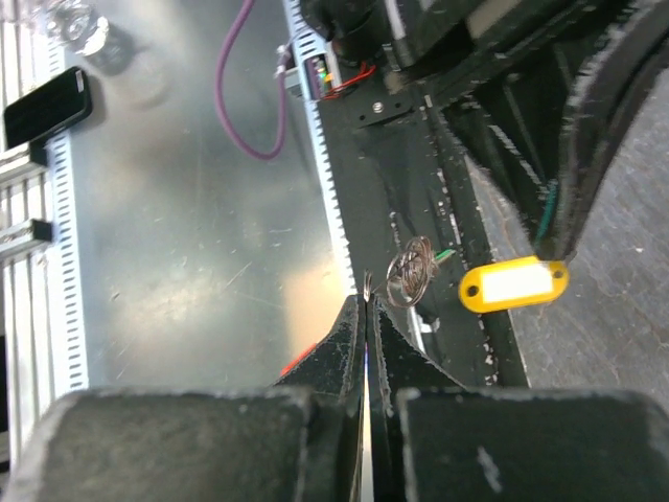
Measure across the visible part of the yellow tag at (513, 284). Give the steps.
Physical size ≈ 2.1 cm
Opposite edges: (509, 260), (517, 307)
Size in the image = sqrt((517 - 509)^2 + (307 - 260)^2) = 48 px
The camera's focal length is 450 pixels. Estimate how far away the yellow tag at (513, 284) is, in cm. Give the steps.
Distance = focal length * physical size / size in the image = 450 * 2.1 / 48 = 19.7 cm
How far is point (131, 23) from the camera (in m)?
0.610
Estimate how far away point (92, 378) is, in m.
0.533
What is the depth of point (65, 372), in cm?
54.5
